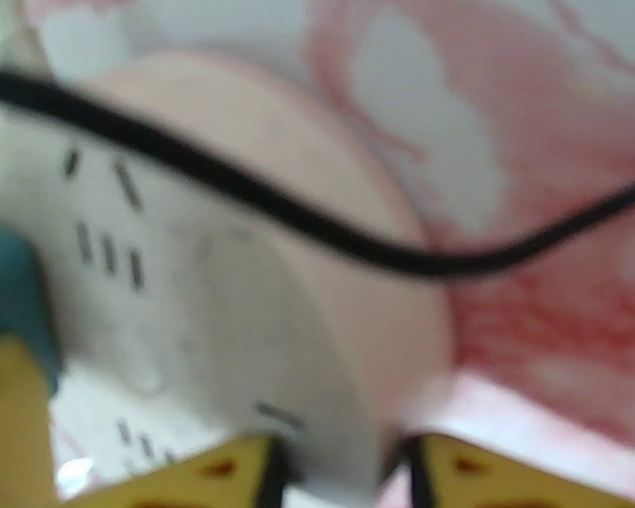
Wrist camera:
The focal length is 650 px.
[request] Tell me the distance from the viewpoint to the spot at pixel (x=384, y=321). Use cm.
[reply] ~8.7 centimetres.
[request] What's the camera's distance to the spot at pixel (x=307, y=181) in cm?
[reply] ~8.7 centimetres.
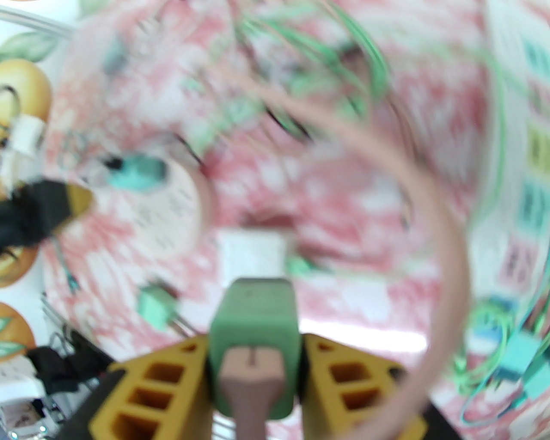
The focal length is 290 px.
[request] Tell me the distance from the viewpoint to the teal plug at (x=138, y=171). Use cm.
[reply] ~23.7 centimetres.
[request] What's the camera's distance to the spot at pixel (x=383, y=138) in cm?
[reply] ~20.5 centimetres.
